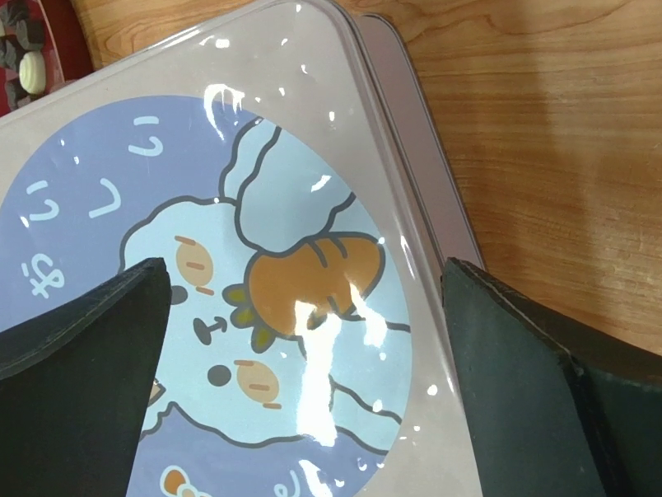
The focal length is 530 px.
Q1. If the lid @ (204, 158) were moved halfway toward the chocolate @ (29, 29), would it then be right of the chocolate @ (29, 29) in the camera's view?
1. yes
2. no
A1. 1

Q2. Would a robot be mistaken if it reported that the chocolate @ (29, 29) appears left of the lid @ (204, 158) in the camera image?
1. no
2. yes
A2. 1

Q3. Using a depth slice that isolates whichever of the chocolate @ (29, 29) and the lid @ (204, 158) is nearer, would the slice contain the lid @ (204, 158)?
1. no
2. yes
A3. 2

